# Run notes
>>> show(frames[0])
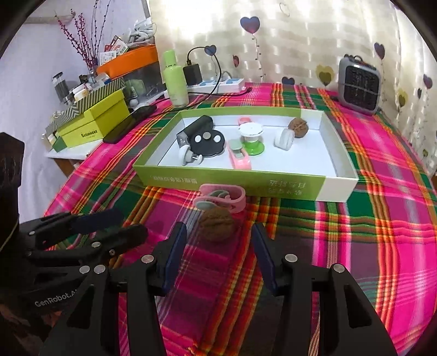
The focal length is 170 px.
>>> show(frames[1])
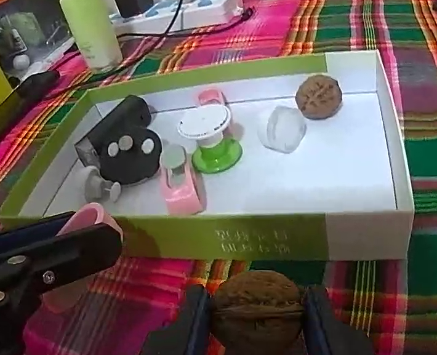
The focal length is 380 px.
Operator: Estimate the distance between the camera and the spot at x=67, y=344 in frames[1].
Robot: Around 17.7 cm.
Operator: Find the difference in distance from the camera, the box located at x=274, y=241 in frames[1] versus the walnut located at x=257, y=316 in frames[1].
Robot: Around 6.3 cm.
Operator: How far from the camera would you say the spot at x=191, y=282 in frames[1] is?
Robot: Around 18.5 cm.
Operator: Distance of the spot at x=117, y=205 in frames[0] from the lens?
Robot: Around 19.1 cm.
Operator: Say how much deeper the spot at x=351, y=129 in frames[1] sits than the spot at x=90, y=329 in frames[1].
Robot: Around 5.3 cm.
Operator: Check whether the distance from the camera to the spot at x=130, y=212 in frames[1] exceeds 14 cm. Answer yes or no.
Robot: Yes.
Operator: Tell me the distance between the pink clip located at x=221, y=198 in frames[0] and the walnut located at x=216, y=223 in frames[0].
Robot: Around 2.8 cm.
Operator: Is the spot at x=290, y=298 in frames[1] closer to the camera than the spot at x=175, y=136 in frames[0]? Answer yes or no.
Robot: Yes.
